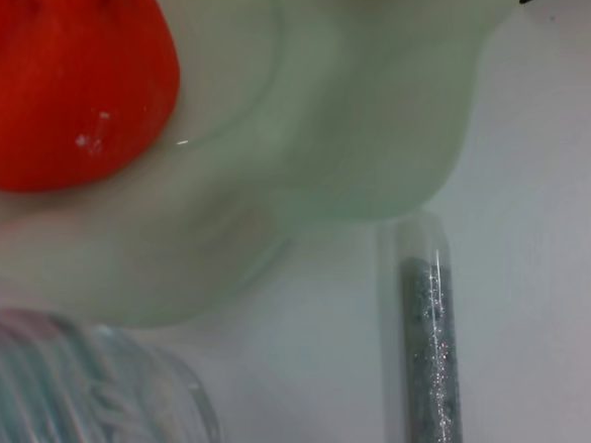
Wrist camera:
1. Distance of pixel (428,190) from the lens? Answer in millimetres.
163 millimetres
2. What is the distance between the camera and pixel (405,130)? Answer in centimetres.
17.9 centimetres
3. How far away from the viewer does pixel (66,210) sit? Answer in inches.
7.9 inches
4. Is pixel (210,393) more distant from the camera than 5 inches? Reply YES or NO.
YES
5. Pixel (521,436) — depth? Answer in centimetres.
20.2 centimetres
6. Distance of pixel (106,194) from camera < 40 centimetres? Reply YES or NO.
YES
